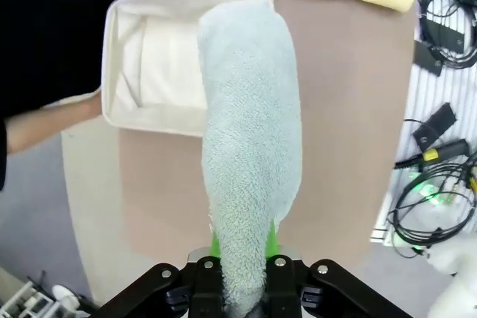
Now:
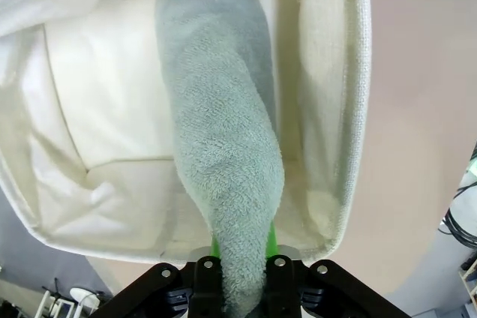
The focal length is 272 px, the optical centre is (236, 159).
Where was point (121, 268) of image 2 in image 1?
[130, 198]
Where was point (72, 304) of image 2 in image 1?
[50, 301]
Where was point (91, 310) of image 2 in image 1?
[67, 311]
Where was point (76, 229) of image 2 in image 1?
[130, 121]
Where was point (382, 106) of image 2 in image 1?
[317, 98]
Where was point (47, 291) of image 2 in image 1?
[30, 282]
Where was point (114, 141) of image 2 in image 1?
[164, 92]
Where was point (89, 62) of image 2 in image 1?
[165, 47]
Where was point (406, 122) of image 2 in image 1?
[335, 112]
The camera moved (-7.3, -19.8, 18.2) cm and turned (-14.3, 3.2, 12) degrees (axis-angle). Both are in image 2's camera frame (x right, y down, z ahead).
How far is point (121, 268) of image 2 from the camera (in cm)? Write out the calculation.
Same point in image 1: (130, 198)
Lens distortion: too large to triangulate
Estimated depth ≈ 42.4 cm
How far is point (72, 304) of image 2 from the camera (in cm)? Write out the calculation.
Same point in image 1: (50, 301)
Lens distortion: too large to triangulate
Estimated depth ≈ 238.3 cm
